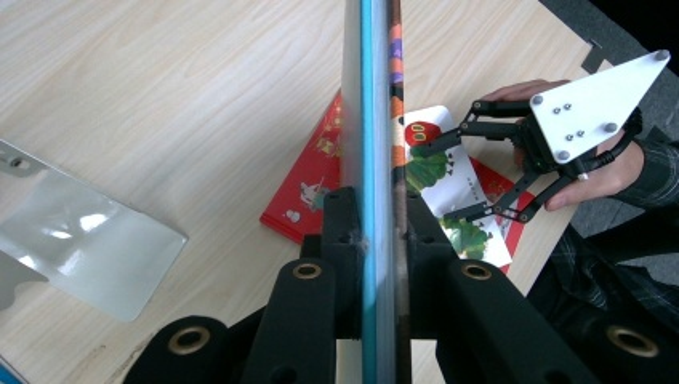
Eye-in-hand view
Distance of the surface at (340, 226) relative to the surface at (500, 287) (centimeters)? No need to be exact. The distance is about 4 cm.
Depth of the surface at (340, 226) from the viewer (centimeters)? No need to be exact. Close to 9 cm.
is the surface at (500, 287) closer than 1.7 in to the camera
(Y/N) N.
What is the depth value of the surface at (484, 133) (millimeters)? Somewhere near 320 mm.
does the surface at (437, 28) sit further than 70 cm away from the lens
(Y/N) N.
